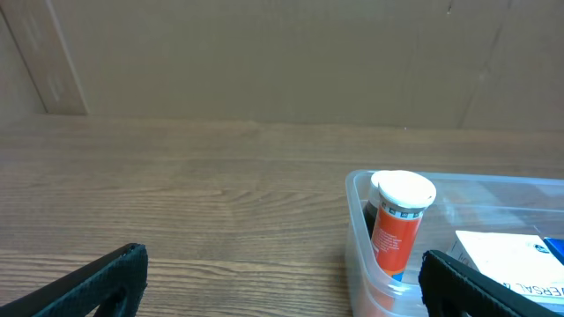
Depth to the point at (249, 132), please. Report lengths in centimeters. Round it. Use a full sentence.
Answer:
The camera is separated from the point at (249, 132) by 57 cm.
From the camera's point of view, is the point at (408, 193) or the point at (245, 143) farther away? Use a full sentence.
Answer:
Of the point at (245, 143) and the point at (408, 193), the camera is farther from the point at (245, 143).
Is the point at (409, 87) nearer than 110 cm to the camera or not? Write 1 for yes and 0 for no.
Answer:
1
I'd like to know the distance between the point at (409, 87) and the point at (408, 193). Report lengths in centimeters. Round it. Use a full sentence.
Answer:
The Euclidean distance from the point at (409, 87) to the point at (408, 193) measures 46 cm.
What is the Euclidean distance between the point at (245, 143) and the point at (313, 105)? Report lengths in centimeters. Round it. Use a full sentence.
Answer:
In the real scene, the point at (245, 143) and the point at (313, 105) are separated by 17 cm, point to point.
Find the distance between the point at (249, 132) and the point at (129, 159). Report lengths in centimeters. Round it. Use a full sentence.
Answer:
Going straight from the point at (249, 132) to the point at (129, 159) covers 22 cm.
I'd like the distance from the camera to the point at (129, 159). Report lengths in centimeters. Round it. Use a full sentence.
Answer:
Seen from the camera, the point at (129, 159) lies at a depth of 47 cm.
Work out how far the point at (313, 105) is from the camera's viewpoint. Report lengths in centimeters. Round it. Use a full sentence.
Answer:
The depth of the point at (313, 105) is 59 cm.
